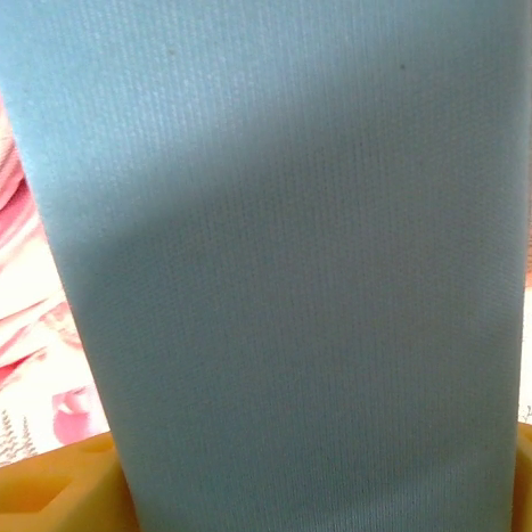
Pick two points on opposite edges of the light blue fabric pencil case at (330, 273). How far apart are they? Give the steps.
True span ~ 6.0 cm
Edge pixels: (59, 273), (523, 273)
Apparent span = 523 - 59 = 464 px
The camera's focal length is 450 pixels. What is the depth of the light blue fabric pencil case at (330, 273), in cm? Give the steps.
Depth = focal length * true span / apparent span = 450 * 6.0 / 464 = 5.8 cm
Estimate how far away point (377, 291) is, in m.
0.057
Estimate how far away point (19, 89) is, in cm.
4.9
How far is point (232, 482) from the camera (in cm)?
6.3
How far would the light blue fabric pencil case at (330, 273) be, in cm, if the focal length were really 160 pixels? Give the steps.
Depth = focal length * true span / apparent span = 160 * 6.0 / 464 = 2.1 cm
